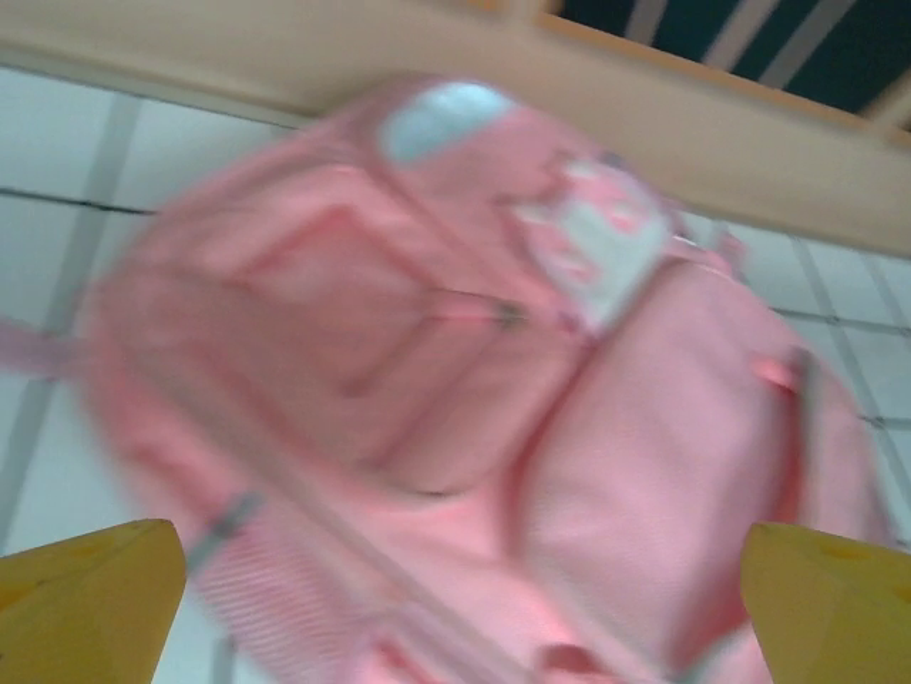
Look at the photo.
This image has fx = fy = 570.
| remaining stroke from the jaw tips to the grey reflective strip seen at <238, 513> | 107 mm |
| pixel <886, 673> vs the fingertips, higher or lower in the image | lower |
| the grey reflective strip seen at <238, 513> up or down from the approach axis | down |
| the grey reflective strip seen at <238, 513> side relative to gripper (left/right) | left |
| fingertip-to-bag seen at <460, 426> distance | 131 mm |
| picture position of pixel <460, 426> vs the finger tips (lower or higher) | higher |
